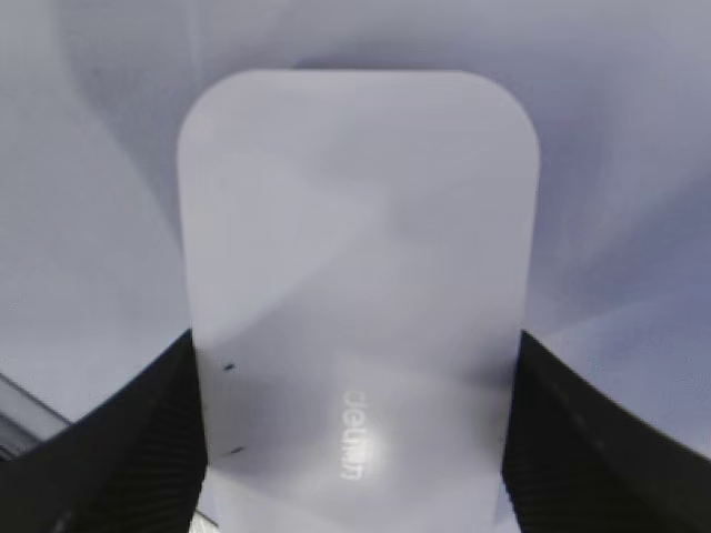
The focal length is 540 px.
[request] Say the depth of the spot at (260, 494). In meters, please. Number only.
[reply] 0.115
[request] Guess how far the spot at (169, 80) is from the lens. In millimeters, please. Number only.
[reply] 123
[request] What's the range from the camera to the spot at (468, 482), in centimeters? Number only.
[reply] 11.5
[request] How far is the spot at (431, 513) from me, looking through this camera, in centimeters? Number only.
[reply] 11.8
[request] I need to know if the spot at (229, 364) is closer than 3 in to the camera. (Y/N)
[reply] N
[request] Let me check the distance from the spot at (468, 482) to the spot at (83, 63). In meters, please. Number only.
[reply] 0.124
